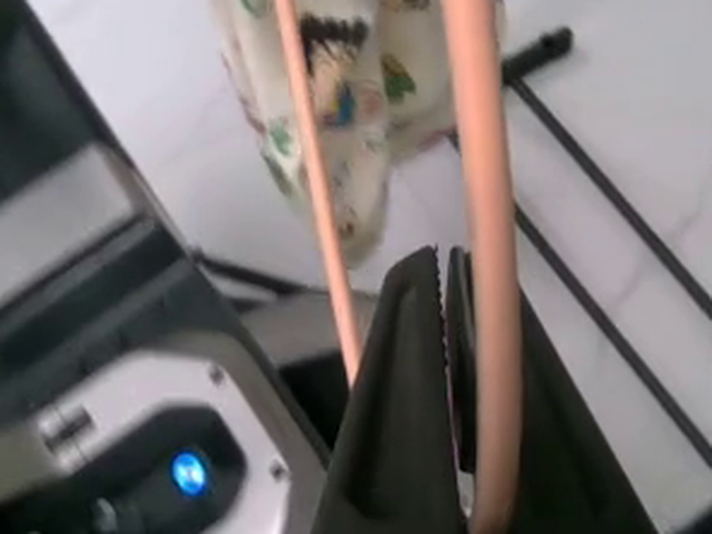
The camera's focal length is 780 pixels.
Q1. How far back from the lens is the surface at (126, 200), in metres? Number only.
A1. 0.434

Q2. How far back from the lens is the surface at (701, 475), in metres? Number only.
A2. 1.014

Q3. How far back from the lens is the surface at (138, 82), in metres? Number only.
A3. 1.283

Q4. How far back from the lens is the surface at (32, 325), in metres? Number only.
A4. 0.431

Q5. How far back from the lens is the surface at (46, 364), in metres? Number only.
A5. 0.442

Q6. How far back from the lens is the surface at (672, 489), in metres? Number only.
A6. 1.009

